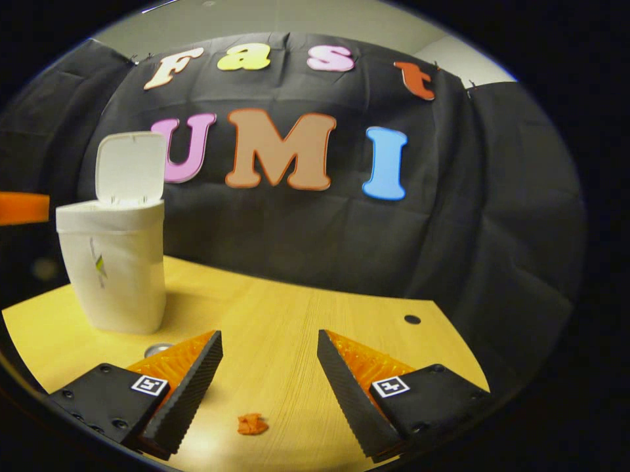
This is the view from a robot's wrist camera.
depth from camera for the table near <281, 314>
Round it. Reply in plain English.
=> From the lens, the table near <281, 314> is about 46 centimeters away.
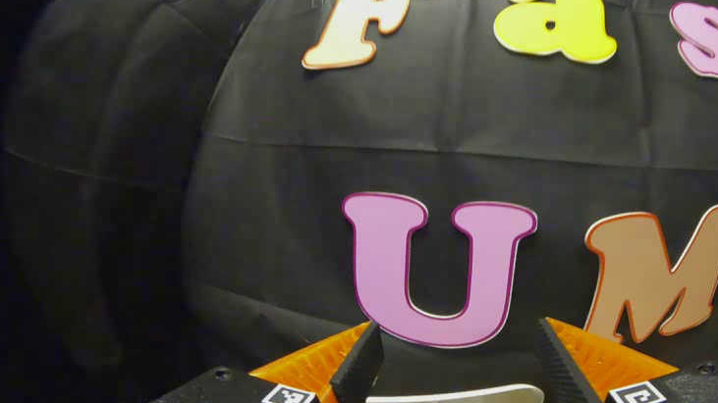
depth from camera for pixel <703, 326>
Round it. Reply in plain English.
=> From the lens, pixel <703, 326> is about 23 centimeters away.
